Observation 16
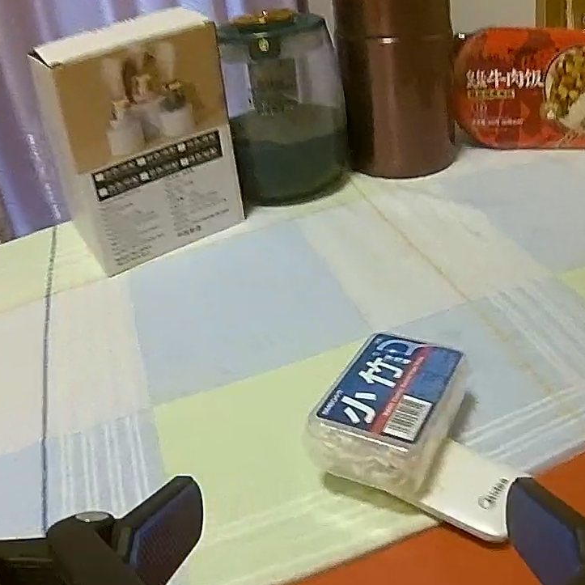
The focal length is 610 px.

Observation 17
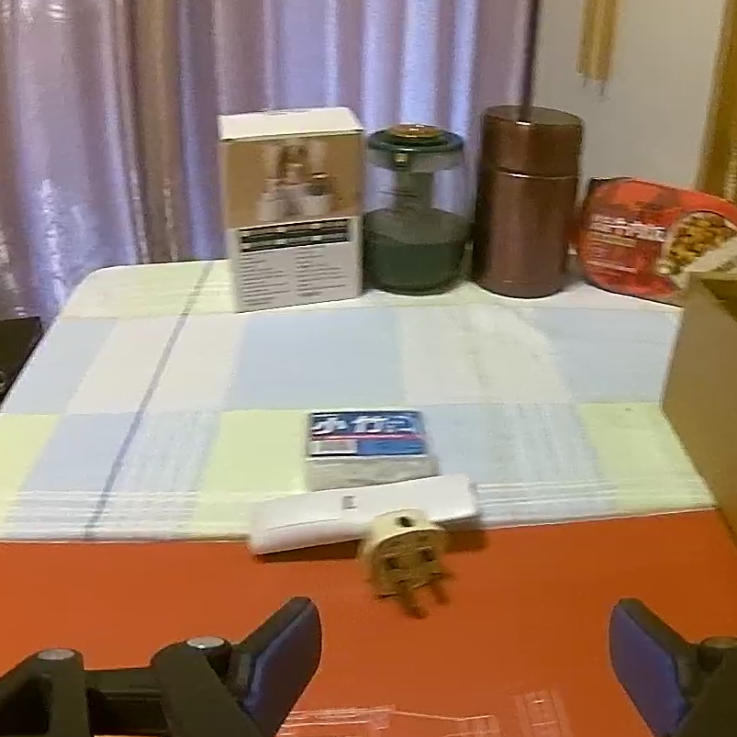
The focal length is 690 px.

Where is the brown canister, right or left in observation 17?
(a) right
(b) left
a
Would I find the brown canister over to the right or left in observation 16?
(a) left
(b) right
b
